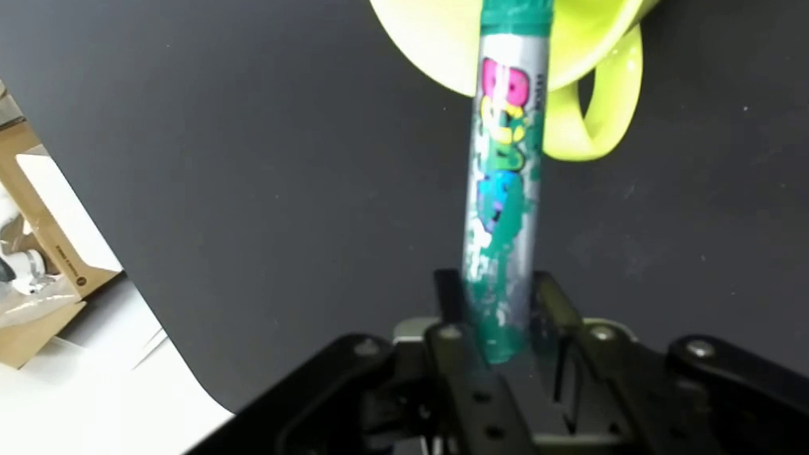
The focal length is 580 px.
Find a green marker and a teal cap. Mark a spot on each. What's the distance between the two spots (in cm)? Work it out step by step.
Green marker: at (506, 140), depth ≈ 14.7 cm
Teal cap: at (524, 9), depth ≈ 13.9 cm
Gap in the image plane ≈ 3.0 cm
Depth gap = 14.7 - 13.9 = 0.8 cm
Total distance = √(gap in the image plane² + depth gap²) = √(3.0² + 0.8²) = 3.1 cm
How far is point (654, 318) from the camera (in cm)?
30.7
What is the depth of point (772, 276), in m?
0.259
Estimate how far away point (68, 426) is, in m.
1.749
